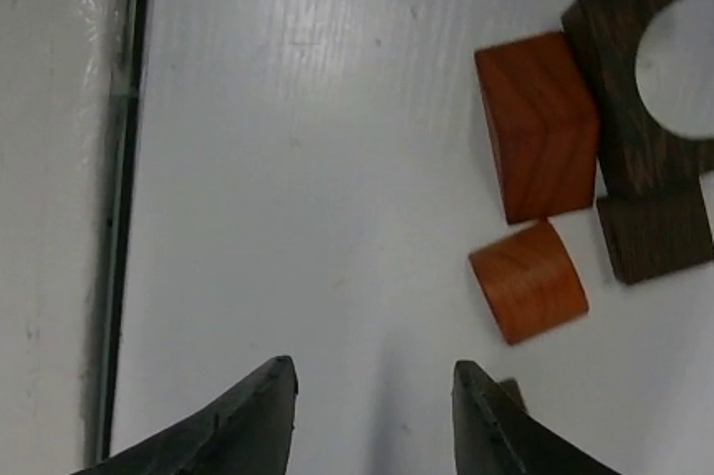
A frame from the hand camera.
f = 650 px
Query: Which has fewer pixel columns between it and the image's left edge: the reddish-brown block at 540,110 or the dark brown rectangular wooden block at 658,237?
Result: The reddish-brown block
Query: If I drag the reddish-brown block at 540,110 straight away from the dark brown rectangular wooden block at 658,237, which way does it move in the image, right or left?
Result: Left
